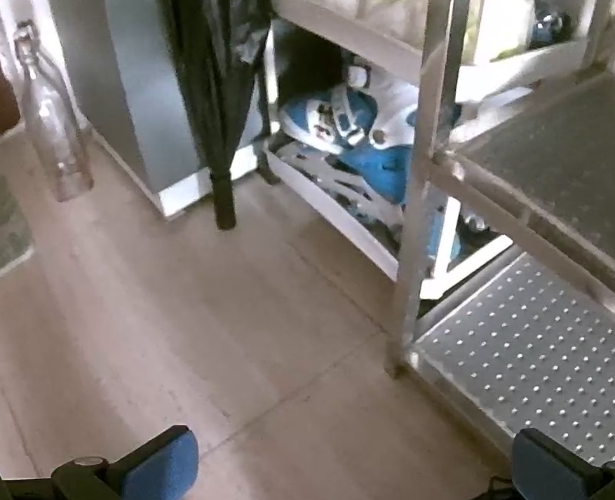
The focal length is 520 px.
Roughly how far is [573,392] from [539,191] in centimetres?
29.6

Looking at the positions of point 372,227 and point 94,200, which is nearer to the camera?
point 372,227

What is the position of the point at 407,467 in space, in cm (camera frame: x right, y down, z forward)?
(10.7, 23.5, 52.2)

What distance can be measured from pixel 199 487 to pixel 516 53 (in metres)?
0.545

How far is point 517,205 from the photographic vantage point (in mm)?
340

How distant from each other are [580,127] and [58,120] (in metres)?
0.791

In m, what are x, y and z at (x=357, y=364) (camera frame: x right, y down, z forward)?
(0.060, 0.137, 0.616)

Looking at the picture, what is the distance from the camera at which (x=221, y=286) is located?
2.338ft

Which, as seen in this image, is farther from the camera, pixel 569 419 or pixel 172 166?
pixel 172 166

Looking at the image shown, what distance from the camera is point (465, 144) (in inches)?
15.01

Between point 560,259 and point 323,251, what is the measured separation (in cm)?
45.4

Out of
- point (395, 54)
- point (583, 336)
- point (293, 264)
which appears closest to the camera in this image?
point (395, 54)

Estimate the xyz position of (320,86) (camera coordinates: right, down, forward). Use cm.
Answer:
(1.4, -22.1, 67.9)

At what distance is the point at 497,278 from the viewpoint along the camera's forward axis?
24.96 inches

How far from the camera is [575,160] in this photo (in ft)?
1.214

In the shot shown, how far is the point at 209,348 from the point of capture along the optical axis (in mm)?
643

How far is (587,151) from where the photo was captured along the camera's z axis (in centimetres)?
38.0

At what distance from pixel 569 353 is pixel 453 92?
0.376m

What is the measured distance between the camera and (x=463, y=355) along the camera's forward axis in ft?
1.835

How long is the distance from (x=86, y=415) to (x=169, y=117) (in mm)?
406

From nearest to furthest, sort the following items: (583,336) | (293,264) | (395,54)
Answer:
(395,54)
(583,336)
(293,264)

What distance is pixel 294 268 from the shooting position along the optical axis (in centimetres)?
72.6

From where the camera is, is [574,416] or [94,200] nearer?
[574,416]
